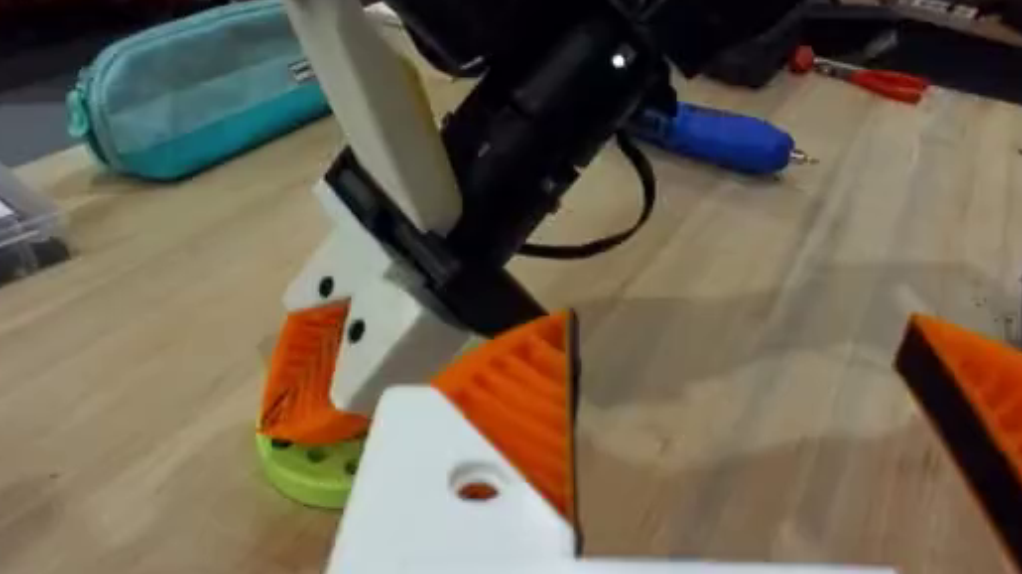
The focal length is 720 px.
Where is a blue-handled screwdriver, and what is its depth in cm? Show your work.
Position in the image: (717, 138)
Edge pixels: (717, 164), (729, 114)
Span in pixels = √((729 − 717)² + (164 − 114)²) = 51 px
Real span ≈ 4.4 cm
Distance from the camera = focal length × real span / span in pixels = 720 × 4.4 / 51 = 62.1 cm
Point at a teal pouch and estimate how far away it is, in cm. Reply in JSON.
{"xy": [201, 88], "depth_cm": 56.1}
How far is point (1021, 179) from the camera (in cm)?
68.1
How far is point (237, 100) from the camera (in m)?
0.585
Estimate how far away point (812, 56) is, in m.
0.869
